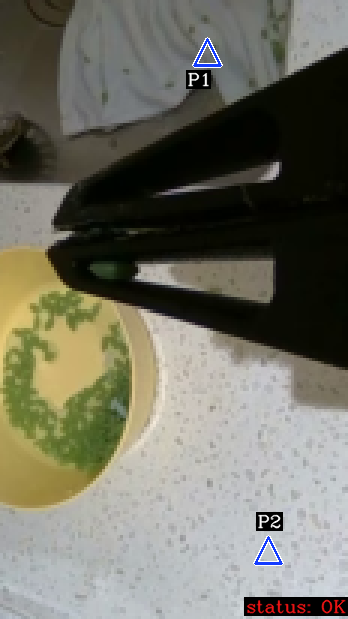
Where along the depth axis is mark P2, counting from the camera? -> The depth is 28.6 cm.
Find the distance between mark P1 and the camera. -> Looks like 48.8 cm.
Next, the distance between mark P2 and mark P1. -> Roughly 35.2 cm in a straight line.
